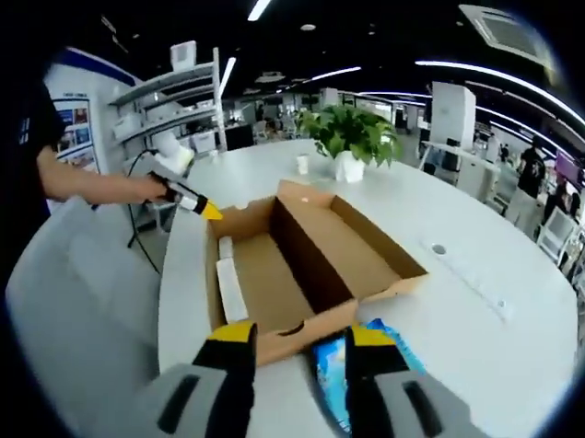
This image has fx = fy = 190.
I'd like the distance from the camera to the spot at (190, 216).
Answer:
567 millimetres
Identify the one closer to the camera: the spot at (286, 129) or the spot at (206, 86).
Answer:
The spot at (206, 86)
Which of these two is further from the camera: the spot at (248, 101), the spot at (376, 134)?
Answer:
The spot at (248, 101)
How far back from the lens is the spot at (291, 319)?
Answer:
257 millimetres
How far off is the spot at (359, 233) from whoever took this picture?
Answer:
395 millimetres
